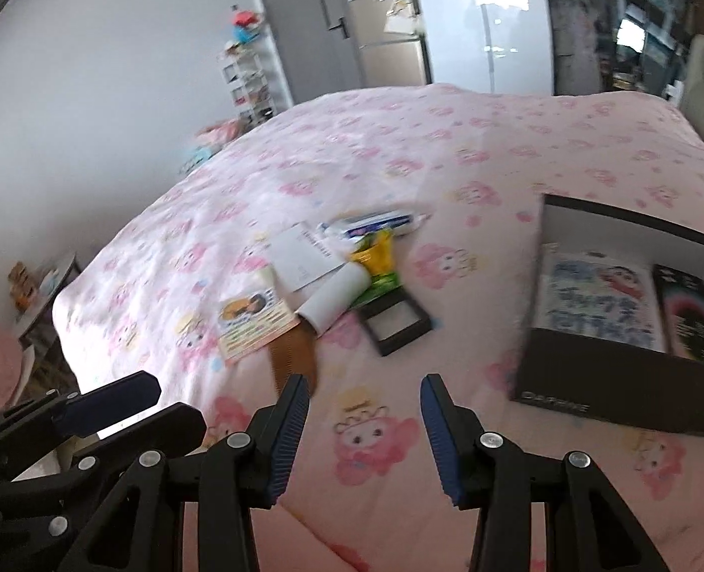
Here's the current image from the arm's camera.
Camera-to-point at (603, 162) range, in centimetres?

53.5 centimeters

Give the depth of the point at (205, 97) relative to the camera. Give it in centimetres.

200.6 centimeters

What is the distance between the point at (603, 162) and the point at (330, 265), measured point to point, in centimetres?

71.5 centimeters

